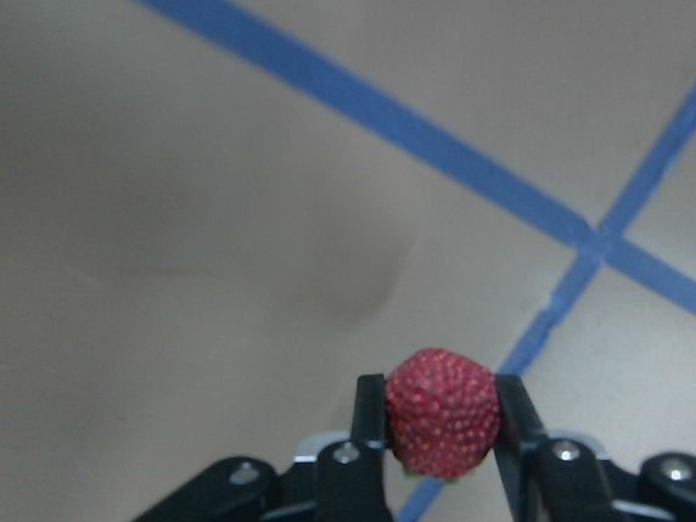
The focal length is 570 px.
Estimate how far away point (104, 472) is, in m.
0.181
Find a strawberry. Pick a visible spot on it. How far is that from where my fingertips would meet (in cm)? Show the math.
Where the fingertips would meet: pixel (440, 411), depth ≈ 15.9 cm
Strawberry: pixel (442, 396), depth ≈ 13.4 cm
Ahead = object depth − fingertip depth = 13.4 − 15.9 = -2.5 cm
Right of the fingertips ≈ -0.1 cm
Down from the fingertips ≈ -1.0 cm
Total distance = √(ahead² + right² + down²) = √((-2.5)² + (-0.1)² + (-1.0)²) = 2.7 cm
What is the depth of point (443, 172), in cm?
16.2
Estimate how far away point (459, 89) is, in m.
0.154
